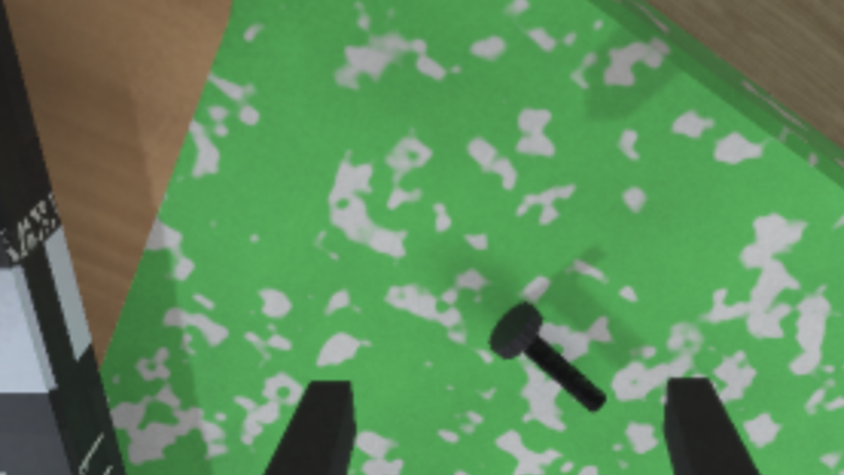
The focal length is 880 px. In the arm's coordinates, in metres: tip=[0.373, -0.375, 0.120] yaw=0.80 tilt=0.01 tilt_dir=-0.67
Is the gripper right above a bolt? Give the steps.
Bolt: pixel (522, 336)
Where the gripper would land: (507, 293)
Offset right in the image ≈ 0.002 m
Offset up in the image ≈ -0.002 m
Image right, in the arm's axes = (cos(yaw), sin(yaw)) = (cos(0.80), sin(0.80)) = (0.697, 0.717)
Image up, in the arm's axes = (-sin(yaw), cos(yaw)) = (-0.717, 0.697)
Move = offset right × image right + offset up × image up = 0.002 × (0.697, 0.717) + (-0.002) × (-0.717, 0.697) = (0.003, 0.000) m
Target = tip + move = (0.373, -0.375) + (0.003, 0.000) = (0.376, -0.375) m
Length of the move = √(0.003² + 0.000²) = 0.003 m
Lined up (within 0.02 m)? 0.003 < 0.02, so yes
